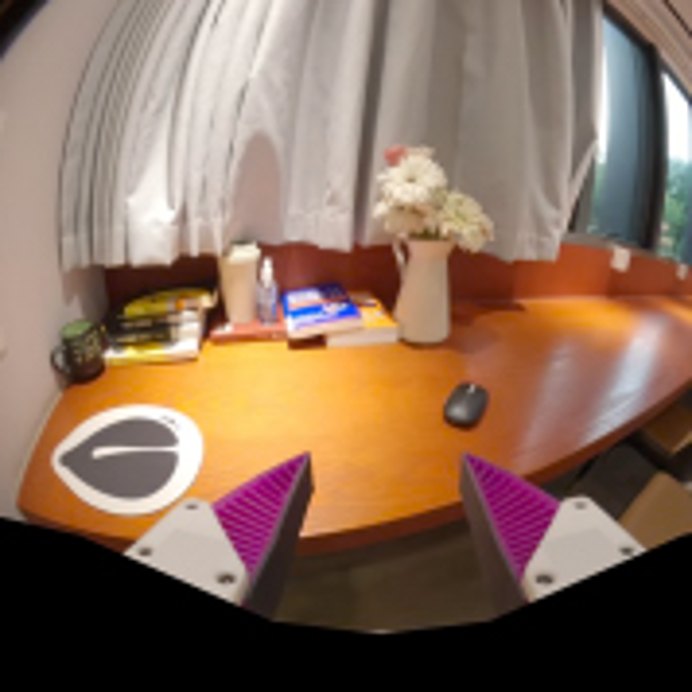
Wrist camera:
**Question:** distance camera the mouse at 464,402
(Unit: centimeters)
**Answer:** 47.6

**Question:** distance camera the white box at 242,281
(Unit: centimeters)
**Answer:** 65.9

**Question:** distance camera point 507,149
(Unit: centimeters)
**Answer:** 61.7

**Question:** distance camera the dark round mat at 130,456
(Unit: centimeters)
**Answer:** 37.4

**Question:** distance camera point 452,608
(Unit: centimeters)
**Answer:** 83.7

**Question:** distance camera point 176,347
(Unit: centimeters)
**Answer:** 59.9

